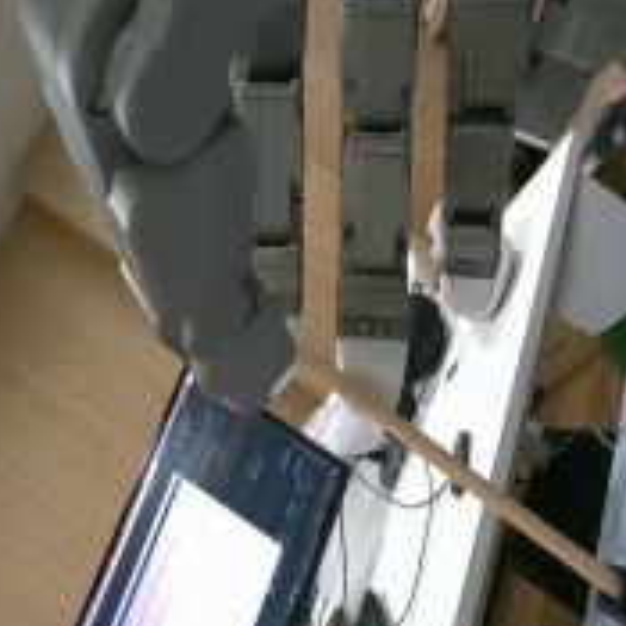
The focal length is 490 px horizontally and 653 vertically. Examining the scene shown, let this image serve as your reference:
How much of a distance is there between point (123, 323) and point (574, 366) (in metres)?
2.06

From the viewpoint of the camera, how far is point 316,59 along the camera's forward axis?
2.98 meters

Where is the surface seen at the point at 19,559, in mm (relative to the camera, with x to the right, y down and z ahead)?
(-1292, 820, 2302)

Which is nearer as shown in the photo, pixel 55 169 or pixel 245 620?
pixel 245 620

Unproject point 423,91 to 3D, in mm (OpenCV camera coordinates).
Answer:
(712, -1073, 3047)

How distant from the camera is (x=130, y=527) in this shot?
0.85m

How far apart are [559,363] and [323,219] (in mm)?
1279

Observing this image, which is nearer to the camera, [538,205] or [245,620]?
[538,205]

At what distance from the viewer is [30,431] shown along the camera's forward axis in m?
2.39

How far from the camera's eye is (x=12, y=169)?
2372 millimetres

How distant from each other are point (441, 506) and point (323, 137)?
248.8 cm

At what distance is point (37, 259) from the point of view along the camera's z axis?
2.53 m

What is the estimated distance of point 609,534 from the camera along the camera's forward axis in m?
0.22

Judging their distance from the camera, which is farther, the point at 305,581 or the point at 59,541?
the point at 59,541

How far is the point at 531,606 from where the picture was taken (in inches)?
58.94

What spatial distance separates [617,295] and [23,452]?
2518 millimetres

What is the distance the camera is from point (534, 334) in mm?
547

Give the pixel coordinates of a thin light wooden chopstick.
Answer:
(463, 473)
